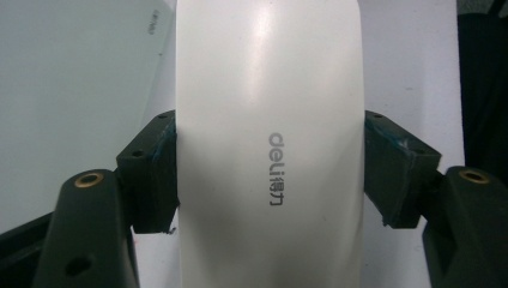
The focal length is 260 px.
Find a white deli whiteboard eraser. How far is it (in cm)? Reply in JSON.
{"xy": [270, 111], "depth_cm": 8.5}
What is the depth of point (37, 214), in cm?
14.8
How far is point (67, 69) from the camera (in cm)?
16.1
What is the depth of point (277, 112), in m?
0.085
